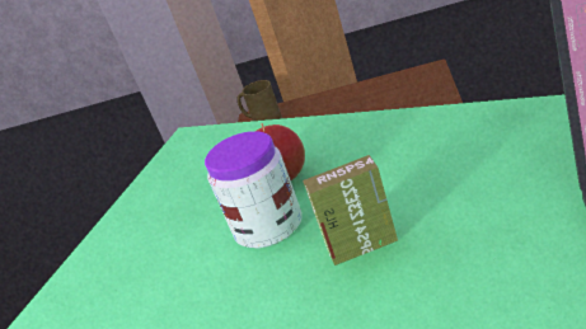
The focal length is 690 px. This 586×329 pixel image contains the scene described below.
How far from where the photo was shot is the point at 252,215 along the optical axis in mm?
733

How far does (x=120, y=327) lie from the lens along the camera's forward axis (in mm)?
721

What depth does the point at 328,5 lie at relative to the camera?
2087 millimetres

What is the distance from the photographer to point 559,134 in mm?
778

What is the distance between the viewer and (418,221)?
72.1cm

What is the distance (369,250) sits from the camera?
0.701 m

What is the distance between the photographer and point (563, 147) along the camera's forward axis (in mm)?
754

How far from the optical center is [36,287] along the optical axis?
2.279m
